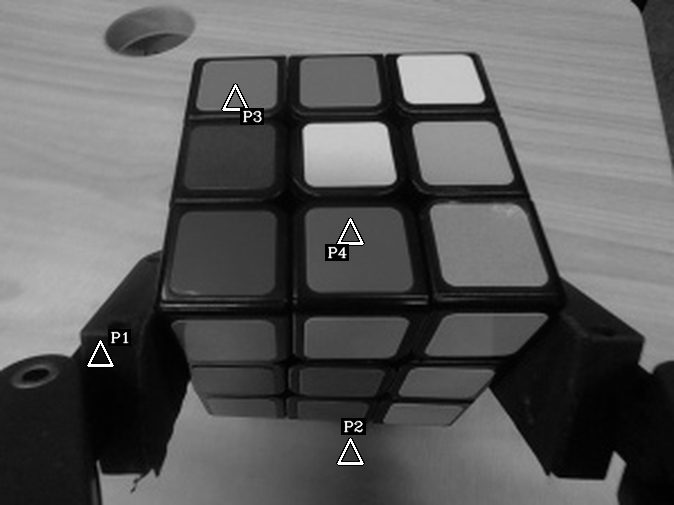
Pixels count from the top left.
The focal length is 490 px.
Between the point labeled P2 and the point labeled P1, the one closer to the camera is the point labeled P1.
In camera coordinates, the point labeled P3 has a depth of 7.7cm.
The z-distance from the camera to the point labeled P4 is 6.7cm.
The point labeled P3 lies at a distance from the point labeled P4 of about 3.0cm.
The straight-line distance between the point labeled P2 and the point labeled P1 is 9.4cm.
